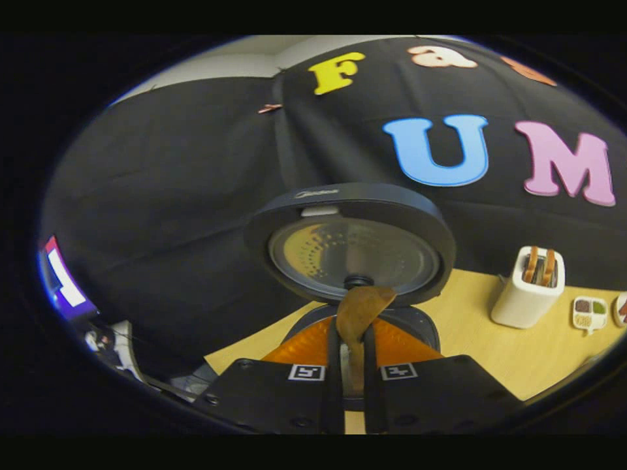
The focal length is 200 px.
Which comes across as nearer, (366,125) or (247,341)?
(247,341)

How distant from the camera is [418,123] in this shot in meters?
0.442

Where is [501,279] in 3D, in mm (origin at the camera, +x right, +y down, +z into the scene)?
(513, 130, 335)

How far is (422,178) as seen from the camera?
0.535m

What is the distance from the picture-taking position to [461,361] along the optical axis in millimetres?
49

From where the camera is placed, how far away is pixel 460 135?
361mm

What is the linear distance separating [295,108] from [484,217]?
0.849 meters

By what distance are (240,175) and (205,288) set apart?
651 millimetres

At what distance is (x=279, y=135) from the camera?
0.753 m

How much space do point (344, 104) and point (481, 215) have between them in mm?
651

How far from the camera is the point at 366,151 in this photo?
25.11 inches

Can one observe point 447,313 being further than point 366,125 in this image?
No

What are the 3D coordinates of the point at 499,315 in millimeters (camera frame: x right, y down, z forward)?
(386, 189, 230)

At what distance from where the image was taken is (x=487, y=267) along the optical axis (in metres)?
0.462

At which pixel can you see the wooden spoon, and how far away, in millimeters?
(358, 313), 116 millimeters

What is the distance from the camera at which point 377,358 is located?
7.6cm

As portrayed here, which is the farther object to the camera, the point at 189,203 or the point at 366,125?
the point at 189,203

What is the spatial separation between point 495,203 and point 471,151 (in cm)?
19.0
